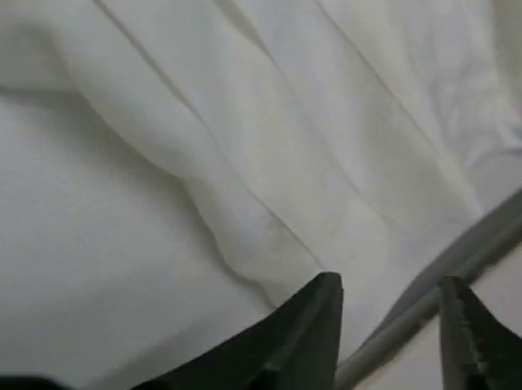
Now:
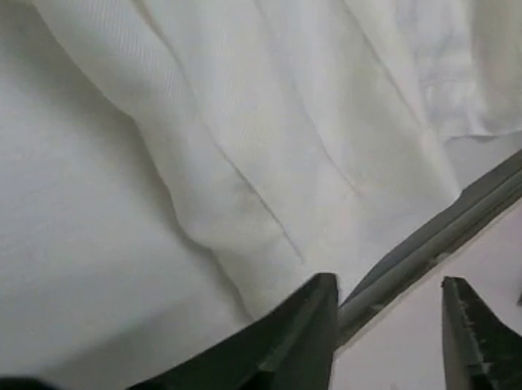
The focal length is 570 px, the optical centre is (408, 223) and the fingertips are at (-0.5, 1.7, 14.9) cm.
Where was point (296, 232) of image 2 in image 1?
[329, 259]
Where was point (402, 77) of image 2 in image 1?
[416, 108]
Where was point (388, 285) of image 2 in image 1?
[433, 300]
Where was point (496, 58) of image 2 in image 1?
out of view
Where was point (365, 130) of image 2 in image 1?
[386, 161]
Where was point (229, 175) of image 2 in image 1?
[262, 215]
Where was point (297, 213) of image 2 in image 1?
[328, 242]
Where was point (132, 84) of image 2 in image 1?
[170, 148]
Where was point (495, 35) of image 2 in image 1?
[520, 50]
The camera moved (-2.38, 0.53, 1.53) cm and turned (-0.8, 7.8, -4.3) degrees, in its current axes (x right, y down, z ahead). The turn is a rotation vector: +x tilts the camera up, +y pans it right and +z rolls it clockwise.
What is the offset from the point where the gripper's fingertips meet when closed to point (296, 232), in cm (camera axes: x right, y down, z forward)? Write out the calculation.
Match in image 1: (329, 259)
Lens distortion: small
Without the rotation = (329, 259) rotated by (0.8, -7.8, 4.3) degrees = (246, 243)
Shift in x = 246 - 296 = -50 px
Pixels from centre = 246 - 408 = -162 px
Depth = (focal length × move right - pixels from centre × move ahead) / shift = (570 × (-2.38) - (-162) × 1.53) / (-50) = (-1356.6 - (-247.86)) / (-50) = -1108.74 / (-50) = 22.2 cm
Right of the camera = (x - centre x) × depth / focal length = (296 - 408) × 22.2 / 570 = -4.4 cm
Down from the camera = (y - centre y) × depth / focal length = (232 - 223) × 22.2 / 570 = 0.4 cm
Offset = (right, down, depth) - fingertips = (-4.4, 0.4, 22.2) - (-0.5, 1.7, 14.9) = (-3.9, -1.3, 7.3) cm
Between the fingers? no
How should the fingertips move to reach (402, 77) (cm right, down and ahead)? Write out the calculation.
Match in image 1: (416, 108)
Lens distortion: small
Without the rotation = (416, 108) rotated by (0.8, -7.8, 4.3) degrees = (347, 97)
Shift in x = 347 - 402 = -55 px
Pixels from centre = 347 - 408 = -61 px
Depth = (focal length × move right - pixels from centre × move ahead) / shift = (570 × (-2.38) - (-61) × 1.53) / (-55) = (-1356.6 - (-93.33)) / (-55) = -1263.27 / (-55) = 23.0 cm
Right of the camera = (x - centre x) × depth / focal length = (402 - 408) × 23.0 / 570 = -0.2 cm
Down from the camera = (y - centre y) × depth / focal length = (77 - 223) × 23.0 / 570 = -5.9 cm
Offset = (right, down, depth) - fingertips = (-0.2, -5.9, 23.0) - (-0.5, 1.7, 14.9) = (0.3, -7.6, 8.1) cm
Between the fingers? no
